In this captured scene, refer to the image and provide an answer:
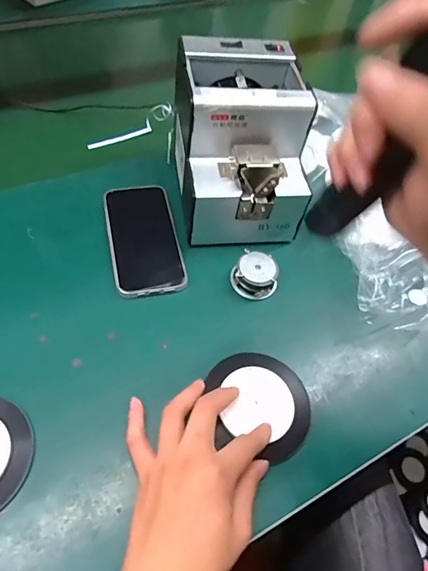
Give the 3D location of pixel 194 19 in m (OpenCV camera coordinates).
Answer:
(-0.041, -0.578, 0.905)

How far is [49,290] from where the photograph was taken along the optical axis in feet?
1.39

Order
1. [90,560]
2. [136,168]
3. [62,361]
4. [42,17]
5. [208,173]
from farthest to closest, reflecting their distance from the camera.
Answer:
[42,17] → [136,168] → [208,173] → [62,361] → [90,560]

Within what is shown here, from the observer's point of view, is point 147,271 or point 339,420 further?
point 147,271

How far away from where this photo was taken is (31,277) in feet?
1.41

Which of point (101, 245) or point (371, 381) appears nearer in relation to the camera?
point (371, 381)

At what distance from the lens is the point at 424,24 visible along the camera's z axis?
18.4 cm

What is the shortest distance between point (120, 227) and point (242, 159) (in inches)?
6.11

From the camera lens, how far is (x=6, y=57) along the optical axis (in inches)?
31.92

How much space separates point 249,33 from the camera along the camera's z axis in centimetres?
96.4

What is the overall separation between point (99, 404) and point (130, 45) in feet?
2.72

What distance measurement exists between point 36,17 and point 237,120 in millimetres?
628

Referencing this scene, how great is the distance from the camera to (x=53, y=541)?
0.31 meters

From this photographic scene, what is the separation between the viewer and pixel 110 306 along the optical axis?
41.9 centimetres

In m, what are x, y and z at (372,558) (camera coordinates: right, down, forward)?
(0.171, 0.294, 0.449)

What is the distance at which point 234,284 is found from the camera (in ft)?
1.47

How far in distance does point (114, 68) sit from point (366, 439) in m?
0.90

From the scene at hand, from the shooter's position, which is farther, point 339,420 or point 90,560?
point 339,420

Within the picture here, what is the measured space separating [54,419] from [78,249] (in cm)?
18.3

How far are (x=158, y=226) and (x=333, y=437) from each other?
0.927ft

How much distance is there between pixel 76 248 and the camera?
17.92 inches

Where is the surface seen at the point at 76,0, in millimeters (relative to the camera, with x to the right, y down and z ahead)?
(-269, -559, 819)

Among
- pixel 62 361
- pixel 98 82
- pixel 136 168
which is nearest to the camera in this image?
pixel 62 361
